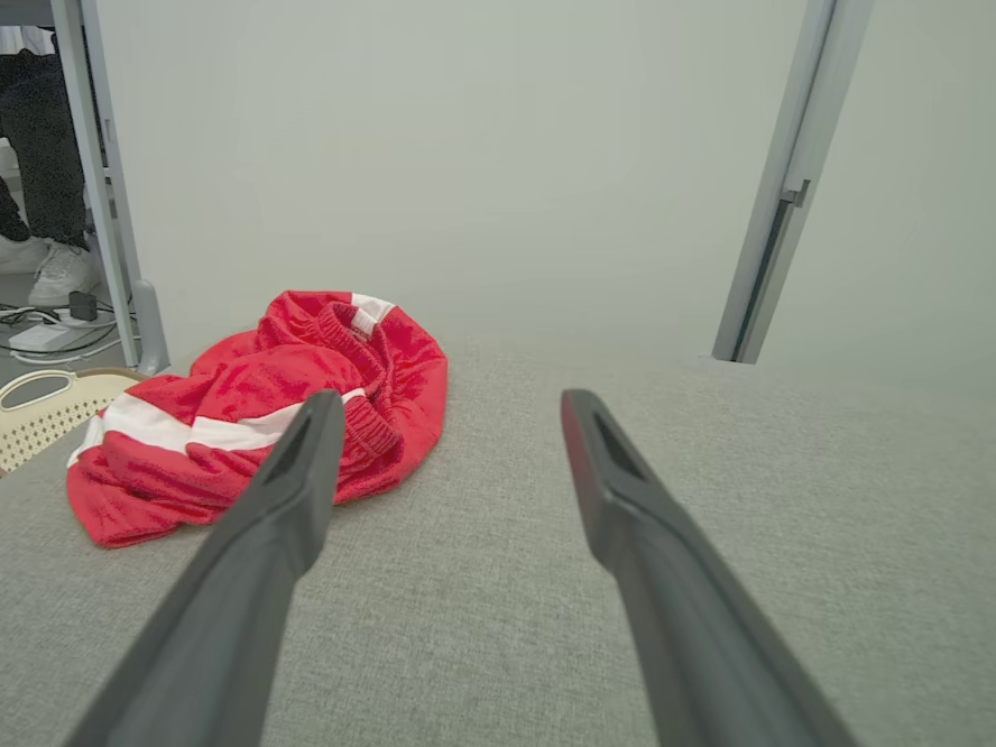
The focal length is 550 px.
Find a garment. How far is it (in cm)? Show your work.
Position in the image: (251, 421)
Edges: (80, 443), (448, 371)
Size in pixels = √((448 - 80)² + (443 - 371)²) = 375 px
Real size ≈ 23.0 cm
Distance from the camera = focal length · real size / size in pixels = 550 · 23.0 / 375 = 33.7 cm
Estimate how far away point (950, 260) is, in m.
0.700
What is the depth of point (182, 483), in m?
0.269
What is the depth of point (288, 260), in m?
0.903
